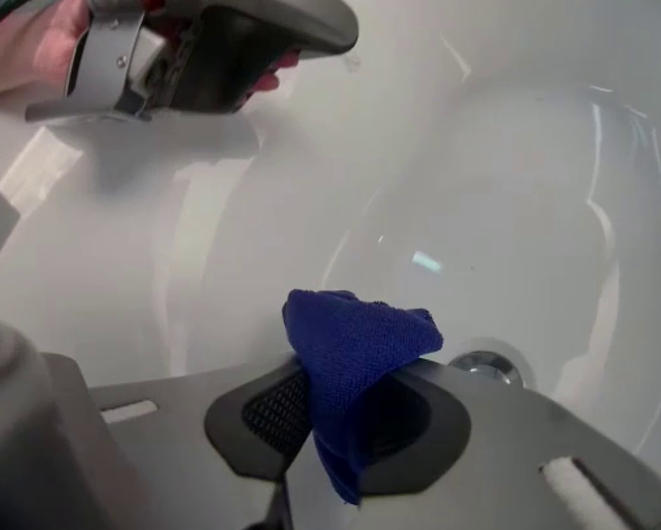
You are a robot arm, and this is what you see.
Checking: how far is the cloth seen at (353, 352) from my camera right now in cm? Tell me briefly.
Estimated at 7.9 centimeters.
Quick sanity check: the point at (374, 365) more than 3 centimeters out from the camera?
Yes
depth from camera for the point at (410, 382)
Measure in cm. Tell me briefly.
6.5 centimeters or so.
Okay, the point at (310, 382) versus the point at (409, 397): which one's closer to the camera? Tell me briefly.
Going with the point at (409, 397).
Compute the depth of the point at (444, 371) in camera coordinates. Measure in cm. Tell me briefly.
6.9 centimeters, roughly.
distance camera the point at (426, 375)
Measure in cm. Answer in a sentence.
It's roughly 6.7 centimeters from the lens.
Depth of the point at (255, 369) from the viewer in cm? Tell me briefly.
Approximately 7.8 centimeters.
